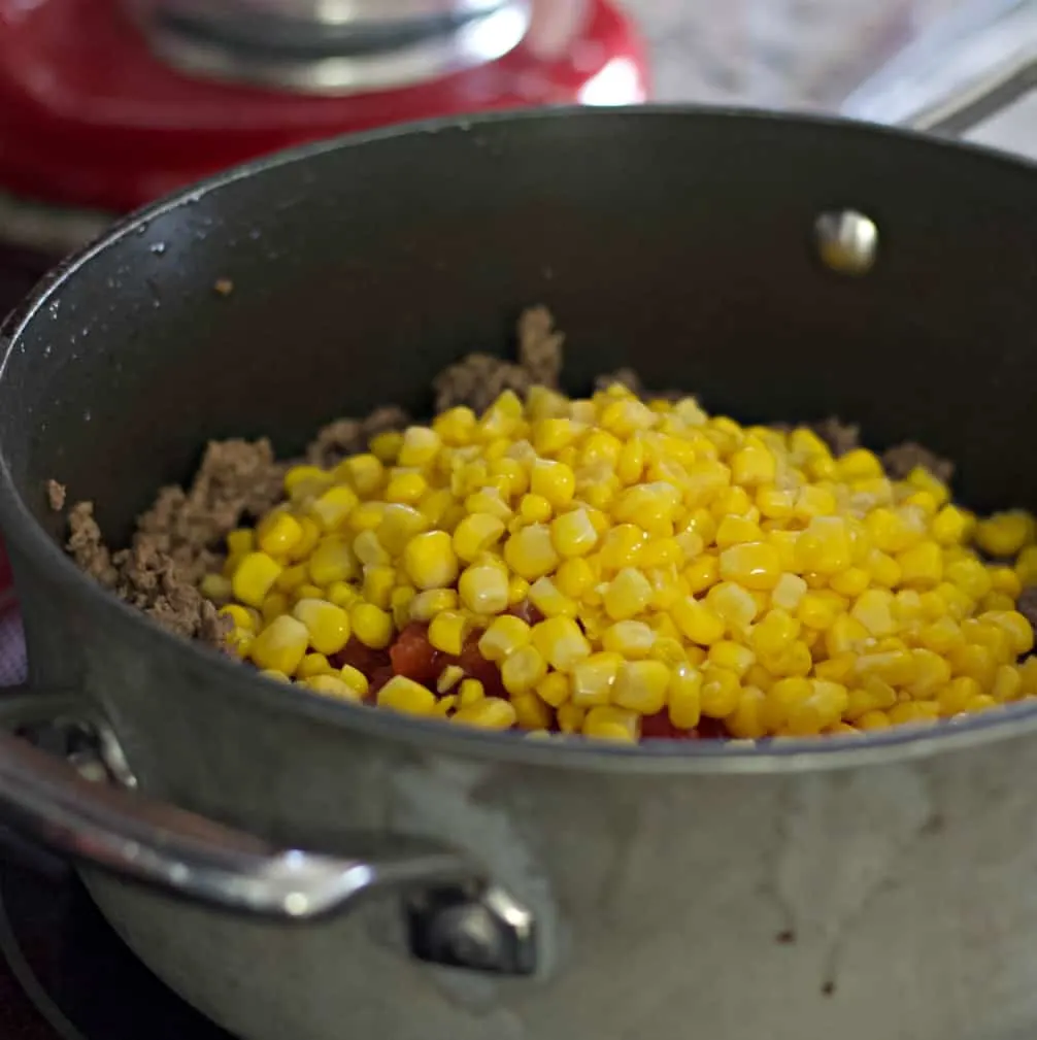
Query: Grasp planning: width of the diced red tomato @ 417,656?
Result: 1.2 centimeters
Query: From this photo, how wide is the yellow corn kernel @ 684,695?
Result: 0.6 centimeters
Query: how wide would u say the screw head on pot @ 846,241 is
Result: 1.5 centimeters
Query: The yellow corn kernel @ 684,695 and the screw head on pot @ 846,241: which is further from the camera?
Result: The screw head on pot
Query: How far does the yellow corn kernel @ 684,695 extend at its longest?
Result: 1.1 centimeters
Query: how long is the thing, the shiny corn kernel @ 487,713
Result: 1.1 centimeters
